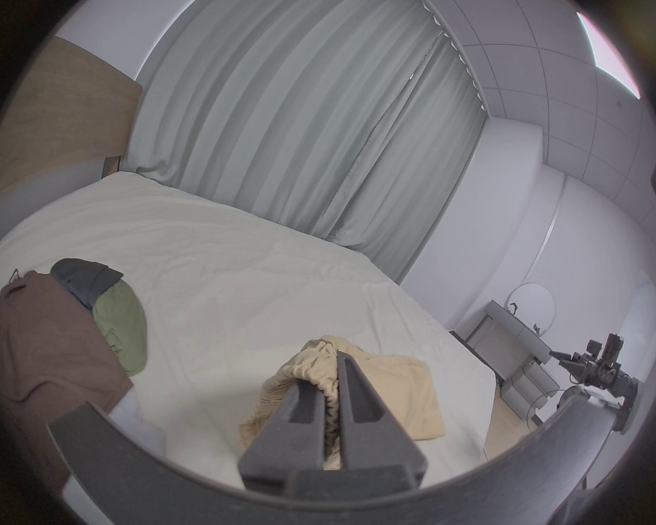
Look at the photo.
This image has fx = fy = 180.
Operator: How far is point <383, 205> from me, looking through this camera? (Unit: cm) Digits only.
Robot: 148.2
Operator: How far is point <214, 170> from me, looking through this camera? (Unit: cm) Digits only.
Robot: 85.2
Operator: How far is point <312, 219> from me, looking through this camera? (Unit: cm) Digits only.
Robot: 133.6
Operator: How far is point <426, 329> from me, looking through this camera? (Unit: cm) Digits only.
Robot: 79.4
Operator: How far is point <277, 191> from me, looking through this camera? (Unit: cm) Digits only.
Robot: 110.1
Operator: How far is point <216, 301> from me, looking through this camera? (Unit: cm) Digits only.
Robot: 34.2
